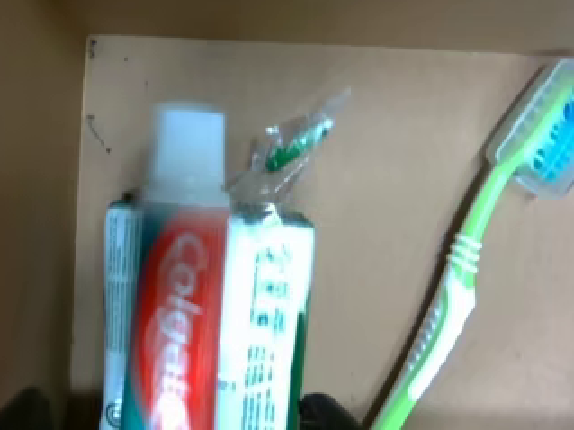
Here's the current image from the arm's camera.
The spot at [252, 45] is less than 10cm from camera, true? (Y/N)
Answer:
N
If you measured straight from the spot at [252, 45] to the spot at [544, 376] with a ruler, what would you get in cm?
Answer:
About 14.1cm apart.
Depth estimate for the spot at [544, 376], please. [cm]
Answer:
Close to 20.4cm.
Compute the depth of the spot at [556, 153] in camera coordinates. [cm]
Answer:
It's about 19.1cm away.
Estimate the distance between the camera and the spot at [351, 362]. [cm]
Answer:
Looks like 19.4cm.
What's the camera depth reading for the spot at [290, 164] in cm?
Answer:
The depth is 18.8cm.
